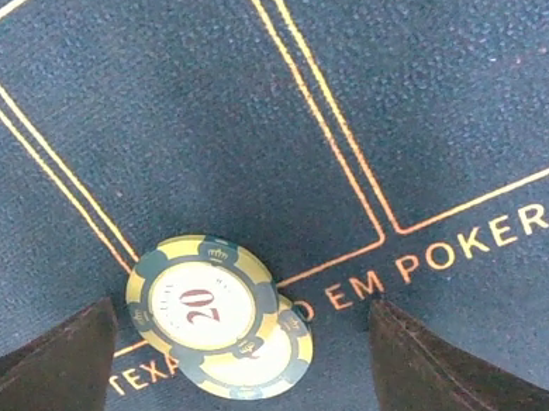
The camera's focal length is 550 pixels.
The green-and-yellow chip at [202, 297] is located 12 mm from the end effector's fingertips.
